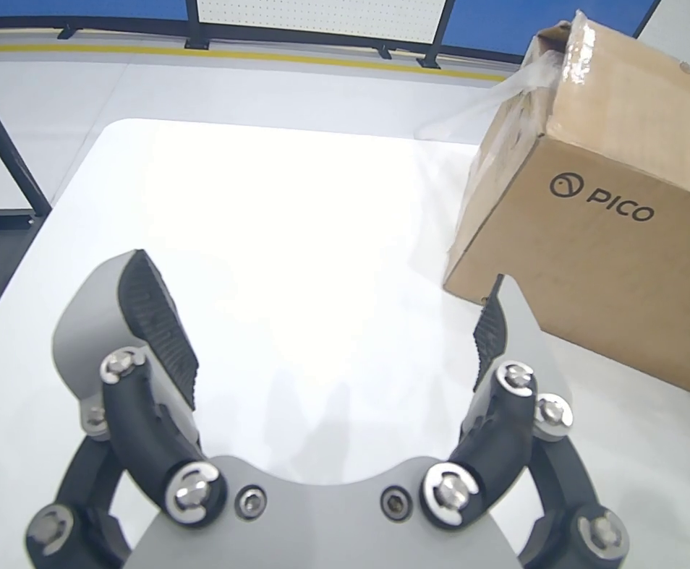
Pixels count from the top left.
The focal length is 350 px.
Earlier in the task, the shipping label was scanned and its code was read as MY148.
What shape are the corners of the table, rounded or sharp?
The visible far corner of the table is rounded.
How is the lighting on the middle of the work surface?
Very bright, nearly overexposed.
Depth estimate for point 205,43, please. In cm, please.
183.7 cm.
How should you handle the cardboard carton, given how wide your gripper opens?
Push it or grip an edge or flap.
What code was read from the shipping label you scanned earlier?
The code read from the shipping label was MY148.
